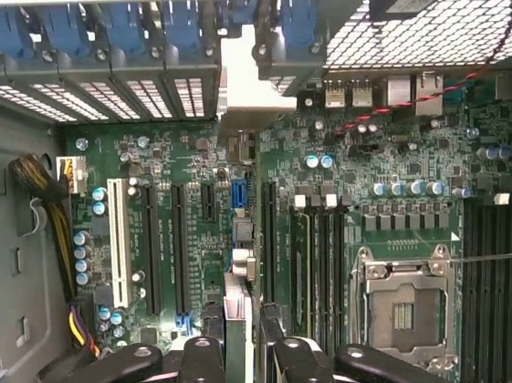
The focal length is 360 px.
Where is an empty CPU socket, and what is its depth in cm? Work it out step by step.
Pixel: (402, 307)
Edges: (364, 308), (453, 305)
Apparent size = √((453 − 364)² + (308 − 305)²) = 89 px
Physical size ≈ 6.6 cm
Depth = focal length × physical size / apparent size = 360 × 6.6 / 89 = 26.7 cm
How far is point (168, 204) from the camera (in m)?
0.248
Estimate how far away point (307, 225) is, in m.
0.216
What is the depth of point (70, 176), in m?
0.221
